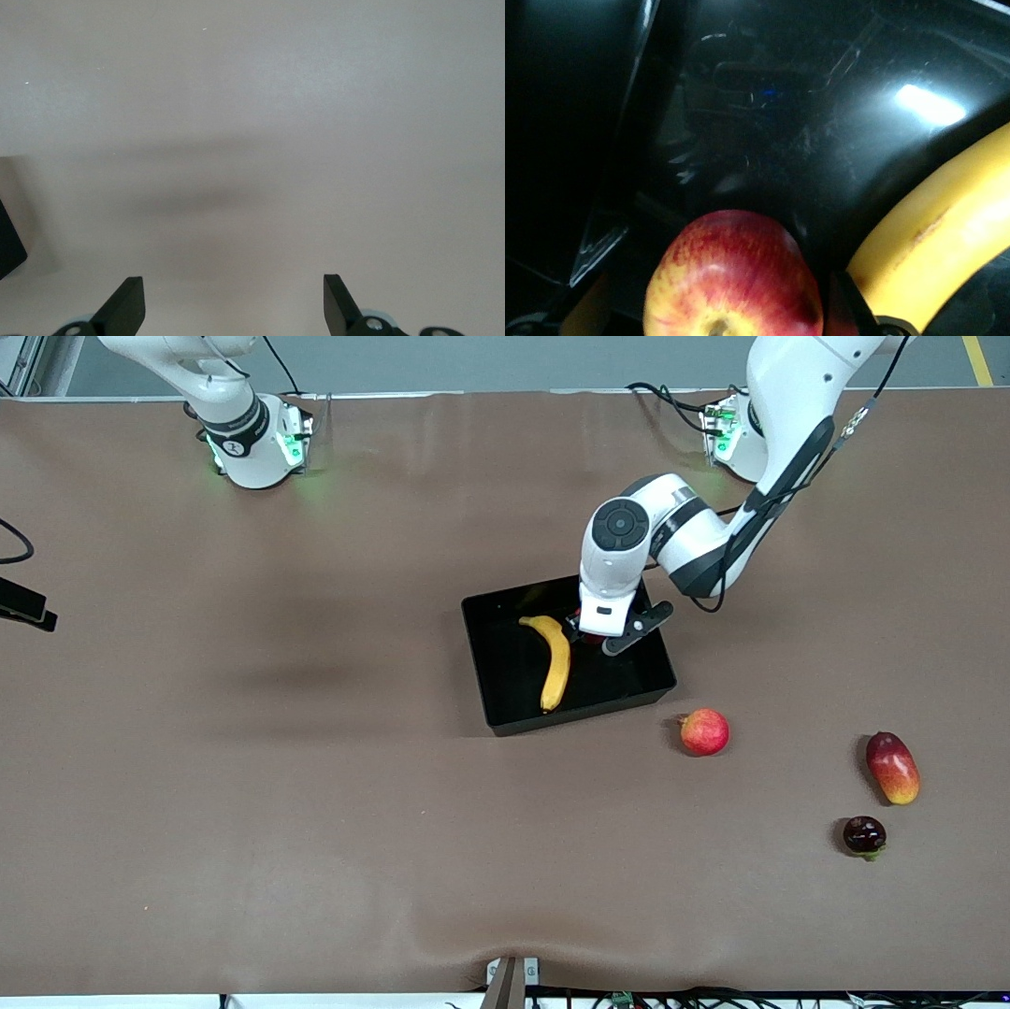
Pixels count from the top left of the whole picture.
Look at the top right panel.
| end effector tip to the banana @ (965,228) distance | 0.105 meters |
